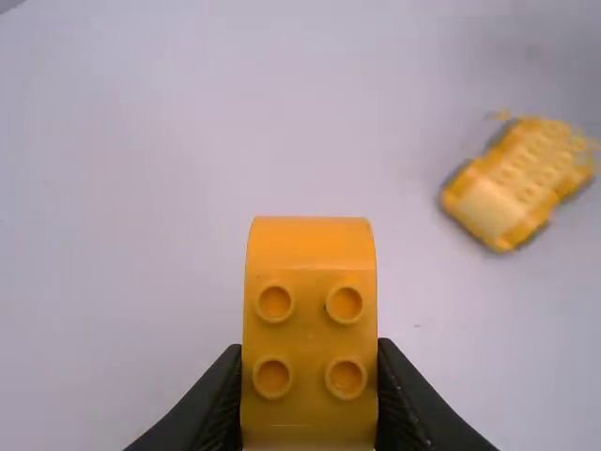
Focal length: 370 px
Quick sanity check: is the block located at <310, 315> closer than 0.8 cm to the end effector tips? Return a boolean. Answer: false
